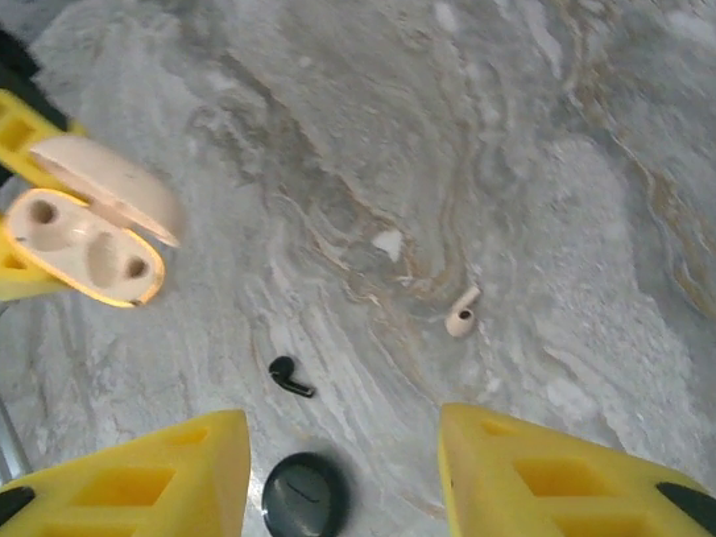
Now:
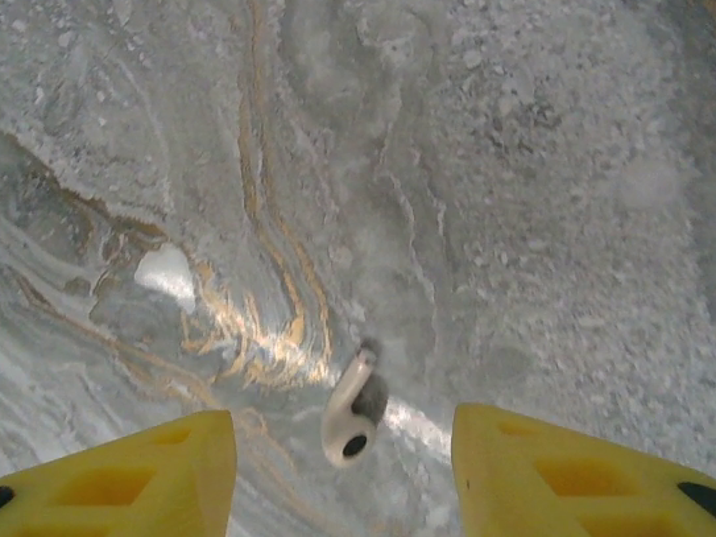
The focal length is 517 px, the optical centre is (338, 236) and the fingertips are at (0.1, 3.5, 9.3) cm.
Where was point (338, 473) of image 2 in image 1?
[443, 353]
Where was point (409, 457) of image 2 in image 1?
[485, 347]
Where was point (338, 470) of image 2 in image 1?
[444, 352]
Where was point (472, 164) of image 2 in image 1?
[542, 214]
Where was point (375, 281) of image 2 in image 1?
[489, 256]
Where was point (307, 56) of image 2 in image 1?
[483, 167]
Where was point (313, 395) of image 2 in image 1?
[443, 308]
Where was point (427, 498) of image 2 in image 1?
[490, 373]
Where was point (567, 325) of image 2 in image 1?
[575, 286]
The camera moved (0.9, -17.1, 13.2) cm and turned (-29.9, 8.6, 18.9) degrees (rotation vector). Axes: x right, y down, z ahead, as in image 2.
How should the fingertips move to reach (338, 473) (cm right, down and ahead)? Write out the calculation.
Same point in image 1: (443, 353)
Lens distortion: small
Without the rotation = (443, 353) rotated by (29.9, -8.6, -18.9) degrees = (353, 53)
Parallax in y = 53 − 473 = -420 px
Pixels from centre = 53 − 236 = -183 px
Depth = (focal length × move down − pixels from centre × move ahead) / parallax = (517 × (-17.1) − (-183) × 13.2) / (-420) = (-8840.7 − (-2415.6)) / (-420) = -6425.1 / (-420) = 15.3 cm
Right of the camera = (x − centre x) × depth / focal length = (338 − 338) × 15.3 / 517 = 0.0 cm
Down from the camera = (y − centre y) × depth / focal length = (473 − 236) × 15.3 / 517 = 7.0 cm
From the fingertips = (right, down, depth) − fingertips = (0.0, 7.0, 15.3) − (0.1, 3.5, 9.3) = (-0.1, 3.5, 6.0) cm
Would closing now pinch that exact spot? no
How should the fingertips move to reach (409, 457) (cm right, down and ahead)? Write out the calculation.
Same point in image 1: (485, 347)
Lens distortion: small
Without the rotation = (485, 347) rotated by (29.9, -8.6, -18.9) degrees = (391, 33)
Parallax in y = 33 − 457 = -424 px
Pixels from centre = 33 − 236 = -203 px
Depth = (focal length × move down − pixels from centre × move ahead) / parallax = (517 × (-17.1) − (-203) × 13.2) / (-424) = (-8840.7 − (-2679.6)) / (-424) = -6161.1 / (-424) = 14.5 cm
Right of the camera = (x − centre x) × depth / focal length = (409 − 338) × 14.5 / 517 = 2.0 cm
Down from the camera = (y − centre y) × depth / focal length = (457 − 236) × 14.5 / 517 = 6.2 cm
From the fingertips = (right, down, depth) − fingertips = (2.0, 6.2, 14.5) − (0.1, 3.5, 9.3) = (1.9, 2.7, 5.2) cm
Would closing now pinch that exact spot? no
